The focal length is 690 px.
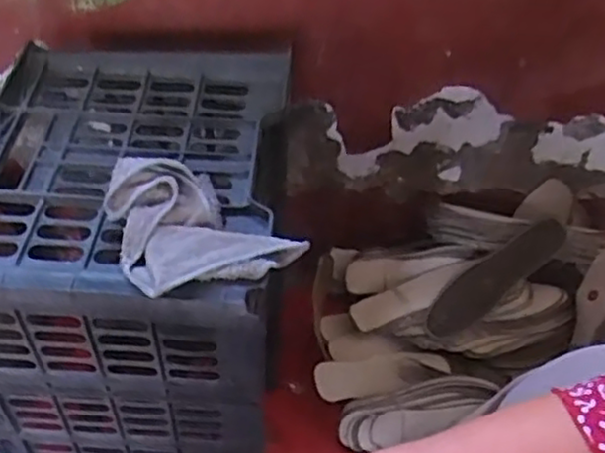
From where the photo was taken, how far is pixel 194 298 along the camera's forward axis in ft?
1.580

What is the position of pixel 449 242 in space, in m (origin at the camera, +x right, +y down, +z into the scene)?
(0.209, 0.025, 1.027)

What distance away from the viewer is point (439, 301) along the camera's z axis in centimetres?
97.2

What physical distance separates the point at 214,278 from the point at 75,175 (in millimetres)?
187

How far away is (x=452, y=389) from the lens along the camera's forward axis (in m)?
0.925

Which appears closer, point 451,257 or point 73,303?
point 73,303

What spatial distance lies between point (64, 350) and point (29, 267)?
8.8cm

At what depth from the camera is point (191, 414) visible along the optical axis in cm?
61.3

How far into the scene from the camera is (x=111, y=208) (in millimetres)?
527

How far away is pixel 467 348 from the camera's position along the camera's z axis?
3.242 feet

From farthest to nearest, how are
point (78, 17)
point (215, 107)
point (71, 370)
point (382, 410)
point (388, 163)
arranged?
point (388, 163) → point (382, 410) → point (78, 17) → point (215, 107) → point (71, 370)

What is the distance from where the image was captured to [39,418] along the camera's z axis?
0.633 meters

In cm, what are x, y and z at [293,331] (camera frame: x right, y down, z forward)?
(-1.4, 15.2, 100.0)

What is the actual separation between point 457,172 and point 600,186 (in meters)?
0.208

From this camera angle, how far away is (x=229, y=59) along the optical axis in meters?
0.715

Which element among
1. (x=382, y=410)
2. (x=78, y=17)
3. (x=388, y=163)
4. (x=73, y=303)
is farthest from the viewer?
(x=388, y=163)

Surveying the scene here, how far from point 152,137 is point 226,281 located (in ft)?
0.680

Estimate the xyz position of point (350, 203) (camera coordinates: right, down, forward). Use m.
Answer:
(0.068, -0.032, 1.038)

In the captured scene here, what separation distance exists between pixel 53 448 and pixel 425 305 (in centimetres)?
56.1

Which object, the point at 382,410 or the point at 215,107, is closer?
the point at 215,107

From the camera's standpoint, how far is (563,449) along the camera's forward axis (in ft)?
1.160

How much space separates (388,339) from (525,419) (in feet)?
2.073
